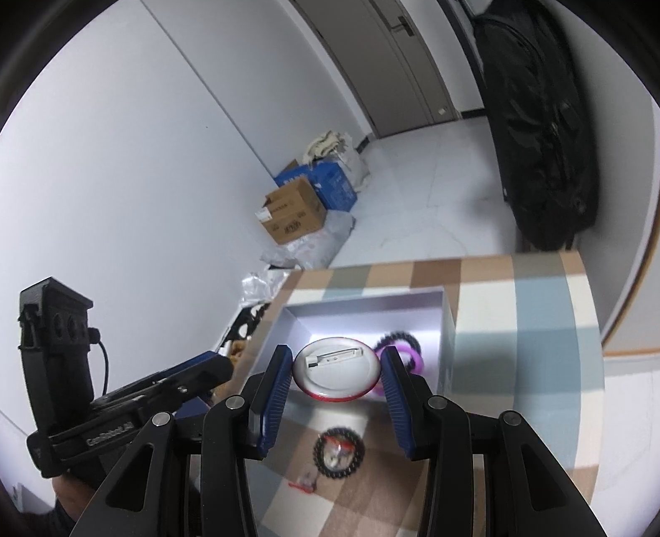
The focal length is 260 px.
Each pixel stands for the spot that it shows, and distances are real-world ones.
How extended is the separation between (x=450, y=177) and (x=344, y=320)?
4.115 feet

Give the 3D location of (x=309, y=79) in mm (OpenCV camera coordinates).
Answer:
(-177, -1518, 1663)

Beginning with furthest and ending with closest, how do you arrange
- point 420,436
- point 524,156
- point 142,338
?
1. point 142,338
2. point 524,156
3. point 420,436

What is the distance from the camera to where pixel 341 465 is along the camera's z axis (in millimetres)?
177

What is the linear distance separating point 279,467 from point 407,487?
5.22 inches

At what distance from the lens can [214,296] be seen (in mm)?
1062

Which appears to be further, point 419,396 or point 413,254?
point 413,254

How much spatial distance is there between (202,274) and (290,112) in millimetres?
1199

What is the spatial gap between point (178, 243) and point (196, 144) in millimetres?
477

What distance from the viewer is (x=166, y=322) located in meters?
0.875

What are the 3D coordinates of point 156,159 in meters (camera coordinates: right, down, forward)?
(-0.733, -0.471, 0.839)

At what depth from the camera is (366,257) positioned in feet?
3.573

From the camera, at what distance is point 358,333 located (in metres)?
0.279

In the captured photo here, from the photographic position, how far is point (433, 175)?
1311mm

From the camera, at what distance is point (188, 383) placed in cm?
12.3

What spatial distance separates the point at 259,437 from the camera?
0.203 feet

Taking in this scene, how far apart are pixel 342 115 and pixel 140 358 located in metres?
2.278

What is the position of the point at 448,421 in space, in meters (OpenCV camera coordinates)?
(0.036, 0.045, 0.061)

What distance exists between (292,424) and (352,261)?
91.2cm

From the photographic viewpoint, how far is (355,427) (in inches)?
8.06

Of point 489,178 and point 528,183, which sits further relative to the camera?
point 489,178

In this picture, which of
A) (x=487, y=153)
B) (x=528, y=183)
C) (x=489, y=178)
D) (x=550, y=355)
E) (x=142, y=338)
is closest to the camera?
(x=550, y=355)

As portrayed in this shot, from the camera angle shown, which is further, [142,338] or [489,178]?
[489,178]
